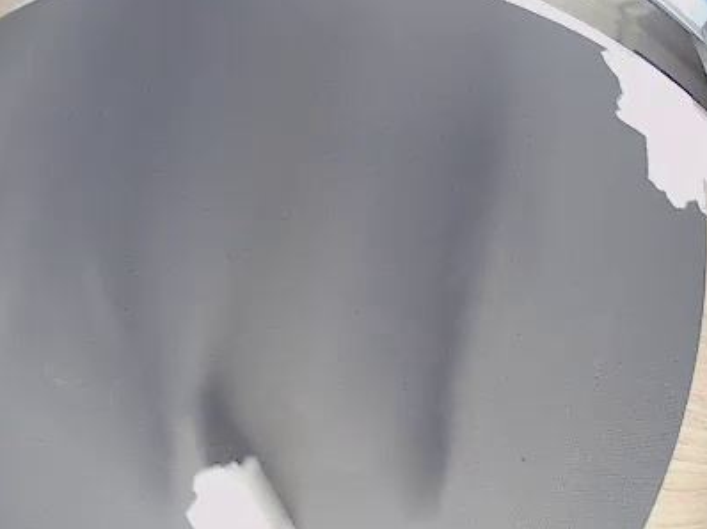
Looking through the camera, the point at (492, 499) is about 0.097 m away.
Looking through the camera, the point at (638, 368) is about 0.101 m away.
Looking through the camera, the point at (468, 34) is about 0.107 m away.
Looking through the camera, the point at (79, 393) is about 0.095 m away.
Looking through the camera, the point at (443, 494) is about 0.096 m away.
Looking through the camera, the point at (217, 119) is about 0.102 m away.
